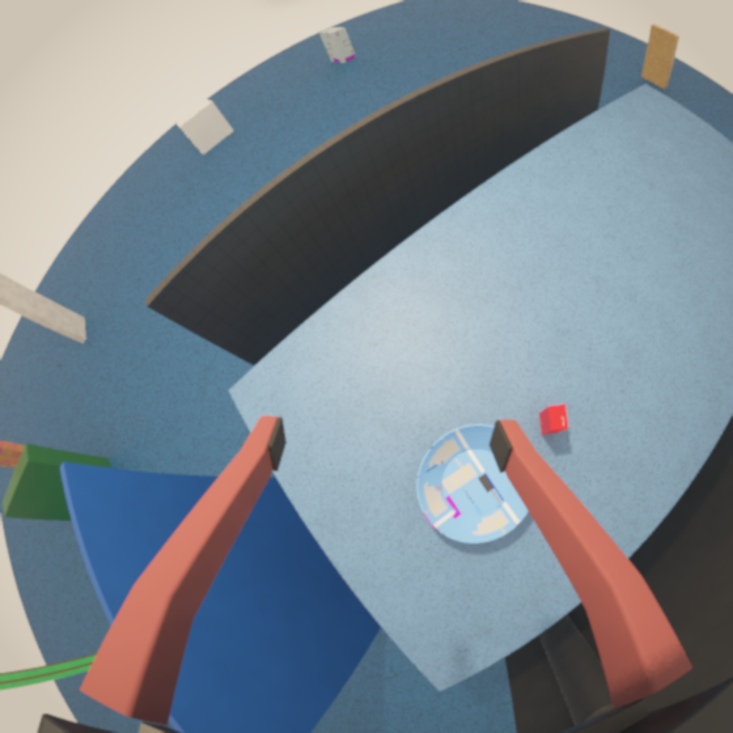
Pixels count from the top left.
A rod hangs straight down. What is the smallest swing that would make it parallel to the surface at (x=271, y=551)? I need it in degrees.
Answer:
0
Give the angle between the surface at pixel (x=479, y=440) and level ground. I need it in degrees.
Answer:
48
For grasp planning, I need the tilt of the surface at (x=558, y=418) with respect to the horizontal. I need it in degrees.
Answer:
0
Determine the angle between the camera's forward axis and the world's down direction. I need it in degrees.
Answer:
24
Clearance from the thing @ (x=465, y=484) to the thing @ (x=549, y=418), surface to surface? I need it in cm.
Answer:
3.4
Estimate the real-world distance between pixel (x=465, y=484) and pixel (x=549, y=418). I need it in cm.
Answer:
13.4
